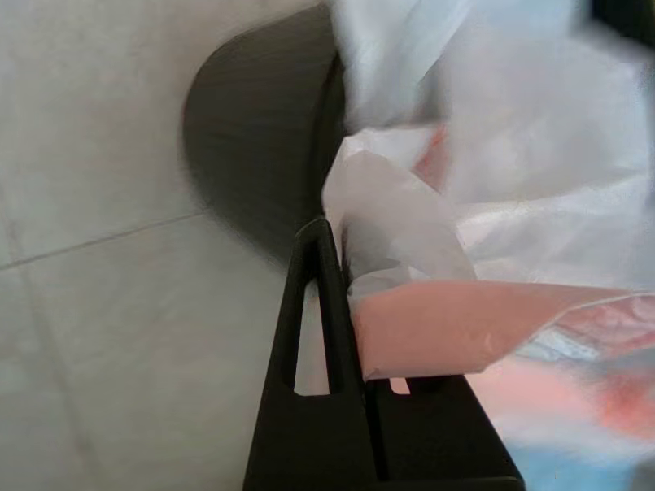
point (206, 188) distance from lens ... 0.41 meters
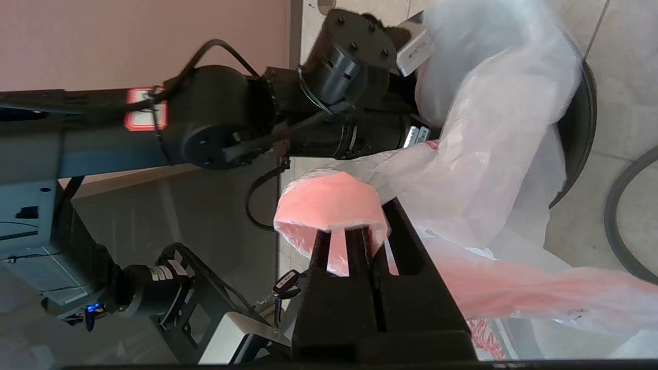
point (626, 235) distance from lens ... 0.48 meters
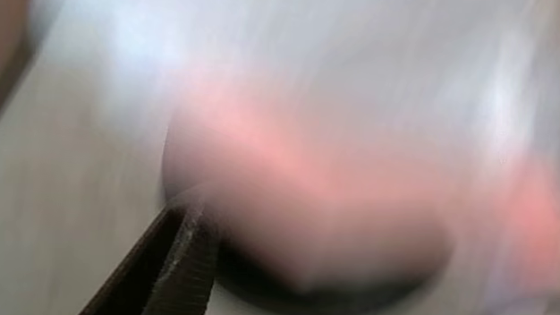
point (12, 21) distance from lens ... 0.88 meters
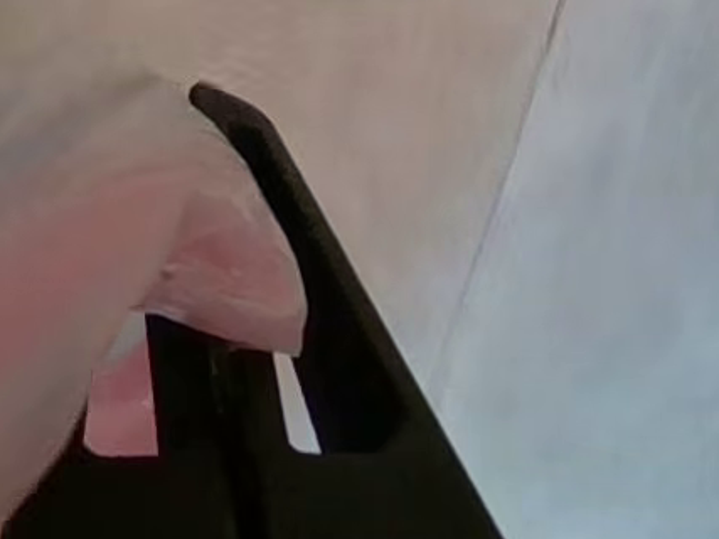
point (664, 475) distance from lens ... 0.74 meters
